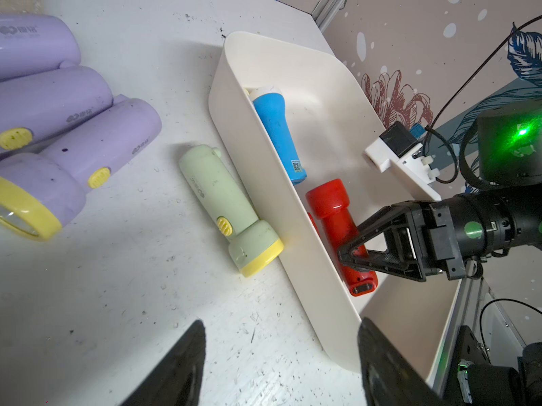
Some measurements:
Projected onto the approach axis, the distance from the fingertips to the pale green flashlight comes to 11.4 cm.
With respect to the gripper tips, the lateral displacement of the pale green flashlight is 5.0 cm to the left.
